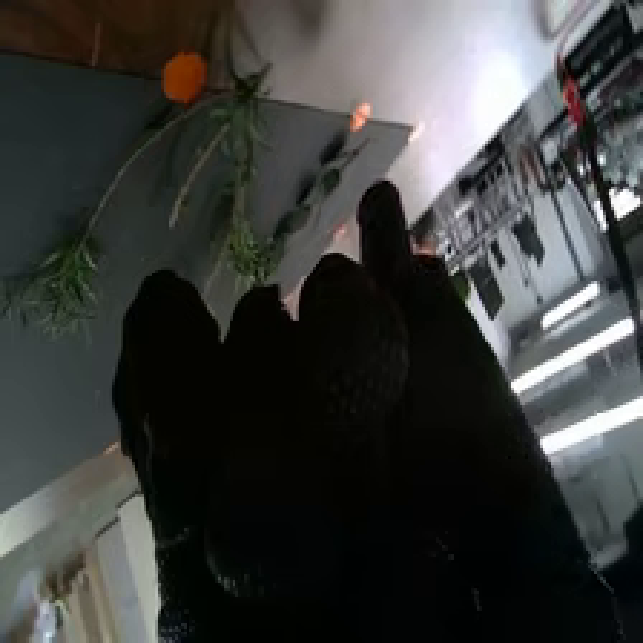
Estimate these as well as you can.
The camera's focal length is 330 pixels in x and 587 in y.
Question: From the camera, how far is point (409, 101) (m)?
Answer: 0.202 m

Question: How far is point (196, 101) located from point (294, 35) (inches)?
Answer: 1.5 in

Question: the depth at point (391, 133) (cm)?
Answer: 21.7 cm

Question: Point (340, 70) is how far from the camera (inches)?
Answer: 5.7 in

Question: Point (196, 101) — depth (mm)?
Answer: 111 mm

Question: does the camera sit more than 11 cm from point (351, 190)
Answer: Yes

